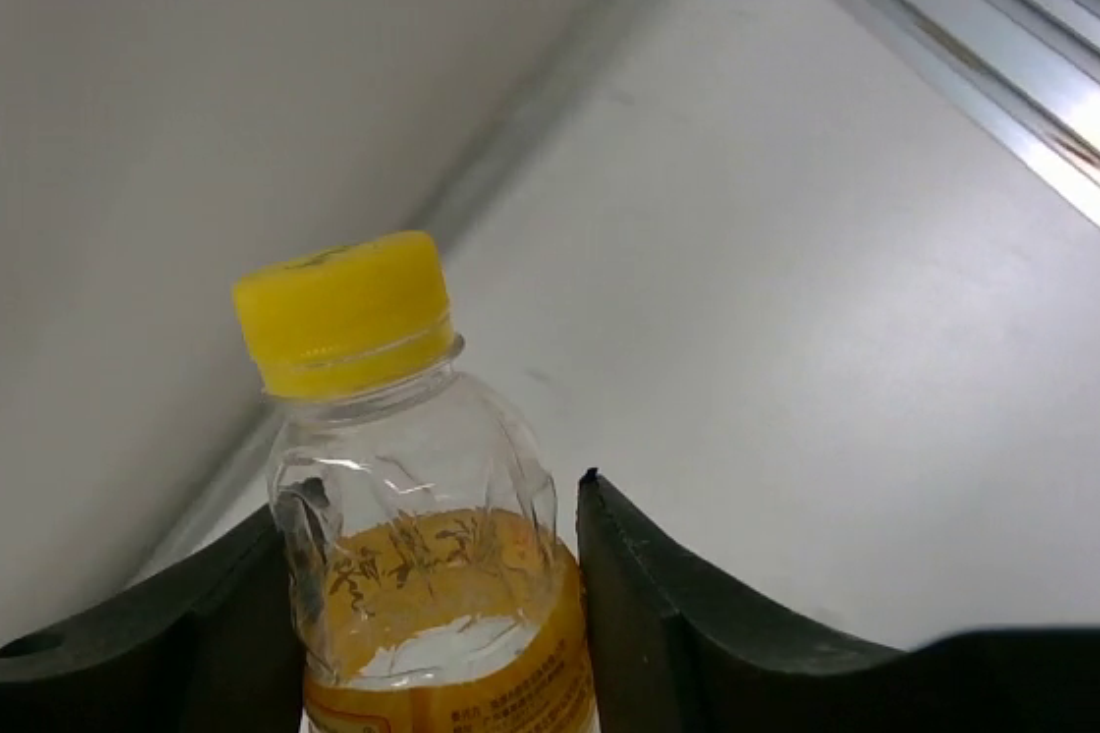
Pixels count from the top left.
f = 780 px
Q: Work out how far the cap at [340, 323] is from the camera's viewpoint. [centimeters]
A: Roughly 10.8 cm.
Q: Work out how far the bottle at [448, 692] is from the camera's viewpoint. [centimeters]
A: Roughly 10.7 cm.
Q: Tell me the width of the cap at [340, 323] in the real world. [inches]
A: Somewhere near 0.8 in.
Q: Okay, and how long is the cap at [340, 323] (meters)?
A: That's around 0.030 m.
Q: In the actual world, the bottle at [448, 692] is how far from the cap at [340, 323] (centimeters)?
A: The distance is about 5.3 cm.
